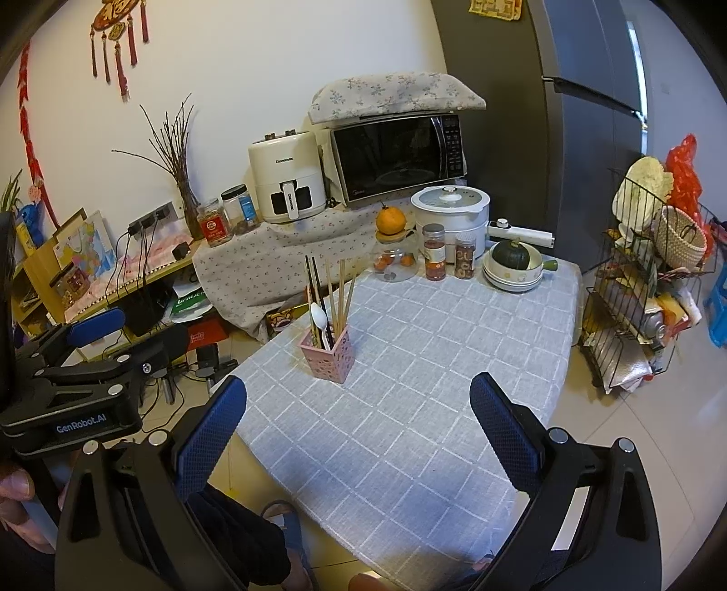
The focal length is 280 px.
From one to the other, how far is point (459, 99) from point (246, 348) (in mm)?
1212

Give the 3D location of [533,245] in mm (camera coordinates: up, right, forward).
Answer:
(166, 528, 716)

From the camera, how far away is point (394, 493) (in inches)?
13.93

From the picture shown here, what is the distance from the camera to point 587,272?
975 mm

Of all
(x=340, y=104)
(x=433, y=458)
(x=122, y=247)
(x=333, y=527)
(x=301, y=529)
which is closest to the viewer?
(x=333, y=527)

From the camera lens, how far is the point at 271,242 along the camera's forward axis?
90.3cm

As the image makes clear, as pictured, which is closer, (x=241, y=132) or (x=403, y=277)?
(x=403, y=277)

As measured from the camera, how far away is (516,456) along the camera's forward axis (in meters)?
0.072

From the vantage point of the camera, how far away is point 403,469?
1.261 feet

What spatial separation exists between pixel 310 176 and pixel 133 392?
2.907 feet

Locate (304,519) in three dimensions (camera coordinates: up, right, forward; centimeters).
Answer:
(-53.7, -13.4, 52.2)

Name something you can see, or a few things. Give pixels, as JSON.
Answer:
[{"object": "chopsticks", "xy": [343, 301]}]

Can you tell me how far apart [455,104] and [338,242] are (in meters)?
0.638

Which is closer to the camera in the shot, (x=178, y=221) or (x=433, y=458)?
(x=433, y=458)

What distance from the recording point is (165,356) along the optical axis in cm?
11.4

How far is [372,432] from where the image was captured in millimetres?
451

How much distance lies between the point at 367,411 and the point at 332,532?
0.234 meters

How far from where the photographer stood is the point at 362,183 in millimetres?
833
